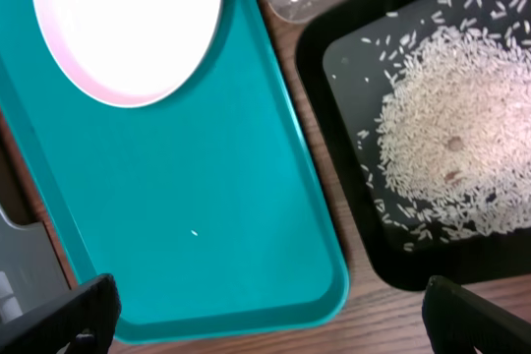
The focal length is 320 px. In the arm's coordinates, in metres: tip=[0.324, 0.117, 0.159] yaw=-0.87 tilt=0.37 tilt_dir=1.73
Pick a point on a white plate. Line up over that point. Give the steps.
White plate: at (129, 45)
Going straight down, the gripper lands at: (335, 176)
Gap right in the image ≈ -0.185 m
Gap up in the image ≈ 0.100 m
Image right, in the arm's axes = (cos(yaw), sin(yaw)) = (cos(-0.87), sin(-0.87)) = (0.645, -0.764)
Image up, in the arm's axes = (-sin(yaw), cos(yaw)) = (0.764, 0.645)
Move = gap right * image right + gap up * image up = -0.185 * (0.645, -0.764) + 0.100 * (0.764, 0.645) = (-0.043, 0.206) m
Goal = tip + move = (0.324, 0.117) + (-0.043, 0.206) = (0.281, 0.323) m
Length of the move = sqrt((-0.043)^2 + 0.206^2) = 0.210 m
Lined up before the move (within 0.02 m)? 0.210 >= 0.02, so no
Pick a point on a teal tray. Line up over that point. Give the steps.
Teal tray: at (192, 162)
Going straight down, the gripper lands at: (335, 176)
Gap right in the image ≈ -0.130 m
Gap up in the image ≈ -0.003 m
Image right, in the arm's axes = (cos(yaw), sin(yaw)) = (cos(-0.87), sin(-0.87)) = (0.645, -0.764)
Image up, in the arm's axes = (-sin(yaw), cos(yaw)) = (0.764, 0.645)
Move = gap right * image right + gap up * image up = -0.130 * (0.645, -0.764) + (-0.003) * (0.764, 0.645) = (-0.086, 0.097) m
Goal = tip + move = (0.324, 0.117) + (-0.086, 0.097) = (0.238, 0.214) m
Length of the move = sqrt((-0.086)^2 + 0.097^2) = 0.130 m
Lined up before the move (within 0.02 m)? 0.130 >= 0.02, so no
